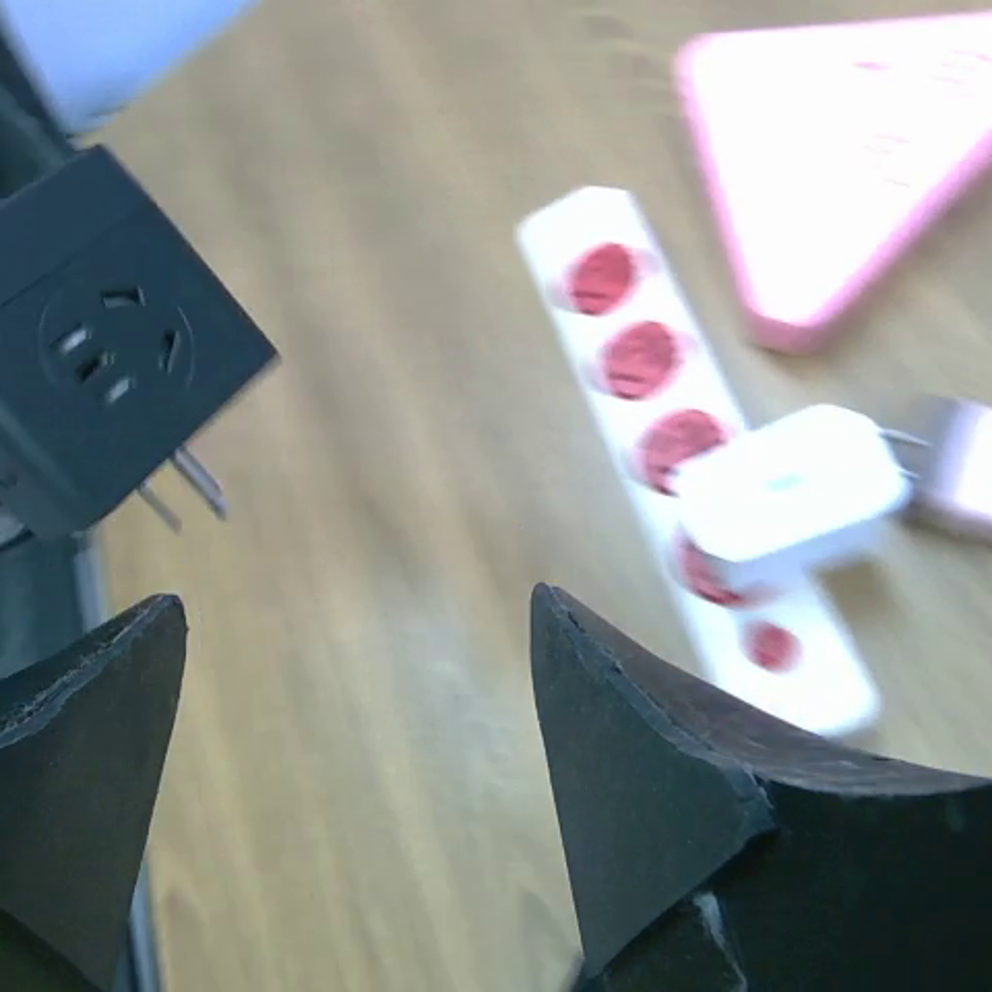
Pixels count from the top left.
If the image were mistakenly rotated 180 degrees, which side of centre would the black square socket adapter land on, right or left?
A. left
B. right
B
In a per-half count of items, which half's total, left or right, does the white power strip @ (778, 649) add to?
A. left
B. right
B
Is the black square socket adapter's center x pixel coordinate less than the white charger's?
A. yes
B. no
A
Which half of the frame is the worse place to drop a tool that must not touch the white charger, left or right?
A. right
B. left
A
Want the white power strip @ (778, 649) closer to the image centre? Push it from which side, right or left?
A. right
B. left
A
If the image gets a direction arrow showing which way the pink power strip @ (838, 133) must move to reach the gripper, does it point left or right?
A. right
B. left
B
